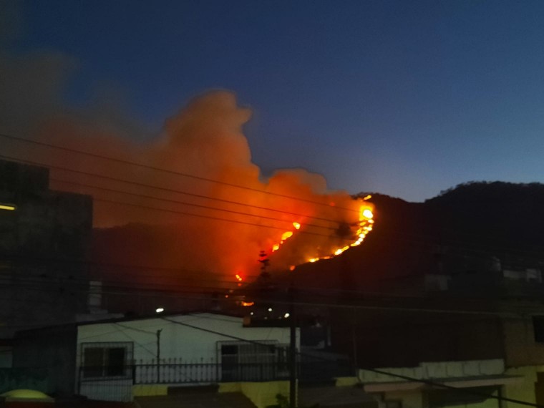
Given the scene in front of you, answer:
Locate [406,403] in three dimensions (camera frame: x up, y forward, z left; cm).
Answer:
(-832, 2557, -560)

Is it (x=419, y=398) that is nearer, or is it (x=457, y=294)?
(x=419, y=398)

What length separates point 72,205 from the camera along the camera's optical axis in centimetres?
4041

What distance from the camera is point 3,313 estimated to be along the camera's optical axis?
3543cm

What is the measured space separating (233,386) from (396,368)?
812 centimetres

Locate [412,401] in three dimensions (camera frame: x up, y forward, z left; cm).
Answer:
(-836, 2588, -594)

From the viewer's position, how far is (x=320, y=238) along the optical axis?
44551 millimetres

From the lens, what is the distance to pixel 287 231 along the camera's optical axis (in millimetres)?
44320

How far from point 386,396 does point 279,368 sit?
188 inches

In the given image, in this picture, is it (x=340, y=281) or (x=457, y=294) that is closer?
(x=457, y=294)

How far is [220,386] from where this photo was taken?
68.9 ft

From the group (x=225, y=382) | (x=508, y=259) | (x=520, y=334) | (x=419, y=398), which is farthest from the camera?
(x=508, y=259)

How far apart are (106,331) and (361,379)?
10.1 metres

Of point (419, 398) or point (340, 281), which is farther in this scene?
point (340, 281)

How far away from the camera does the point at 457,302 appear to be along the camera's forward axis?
33.4 m

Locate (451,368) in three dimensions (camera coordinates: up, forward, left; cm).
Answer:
(-741, 2751, -805)

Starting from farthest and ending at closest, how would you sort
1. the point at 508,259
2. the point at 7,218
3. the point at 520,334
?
the point at 508,259
the point at 7,218
the point at 520,334

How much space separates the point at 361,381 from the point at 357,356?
14.4 metres

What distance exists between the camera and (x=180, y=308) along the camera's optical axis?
54.4 m

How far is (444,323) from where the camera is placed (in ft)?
111

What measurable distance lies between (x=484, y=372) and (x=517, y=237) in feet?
154

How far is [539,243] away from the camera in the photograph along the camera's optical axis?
222 feet

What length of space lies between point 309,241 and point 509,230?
40029 millimetres
